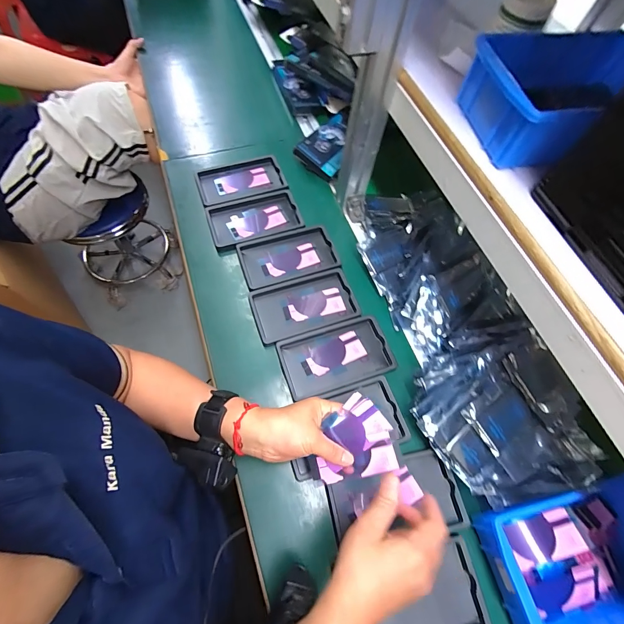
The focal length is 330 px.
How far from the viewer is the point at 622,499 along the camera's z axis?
1.359 ft

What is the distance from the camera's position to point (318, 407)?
36.9 centimetres

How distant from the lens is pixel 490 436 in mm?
389

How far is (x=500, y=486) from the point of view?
1.269 feet

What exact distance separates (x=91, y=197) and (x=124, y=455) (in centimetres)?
80.7

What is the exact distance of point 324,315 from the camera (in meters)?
0.516

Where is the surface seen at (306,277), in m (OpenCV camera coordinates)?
(-0.011, -0.056, 0.538)

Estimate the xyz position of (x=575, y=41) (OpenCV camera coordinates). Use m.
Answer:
(0.284, -0.291, 0.374)

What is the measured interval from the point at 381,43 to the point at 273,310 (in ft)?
1.196

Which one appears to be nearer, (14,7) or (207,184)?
(207,184)

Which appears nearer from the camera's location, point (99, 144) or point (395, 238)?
point (395, 238)

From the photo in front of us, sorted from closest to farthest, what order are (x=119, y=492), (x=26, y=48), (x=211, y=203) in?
(x=119, y=492), (x=211, y=203), (x=26, y=48)

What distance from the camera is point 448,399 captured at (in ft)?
1.374

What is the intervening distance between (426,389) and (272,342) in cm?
22.4

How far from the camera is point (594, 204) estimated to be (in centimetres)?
29.0

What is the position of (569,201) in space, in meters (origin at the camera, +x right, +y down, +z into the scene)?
(0.234, -0.100, 0.310)

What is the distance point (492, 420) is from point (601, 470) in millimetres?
142

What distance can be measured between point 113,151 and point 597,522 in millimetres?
1082

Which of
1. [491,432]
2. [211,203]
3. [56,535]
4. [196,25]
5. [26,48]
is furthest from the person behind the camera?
[196,25]

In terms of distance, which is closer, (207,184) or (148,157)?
(207,184)

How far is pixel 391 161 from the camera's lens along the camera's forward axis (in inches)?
30.22

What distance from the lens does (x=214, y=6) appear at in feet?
3.066

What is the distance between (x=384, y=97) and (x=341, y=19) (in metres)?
0.108
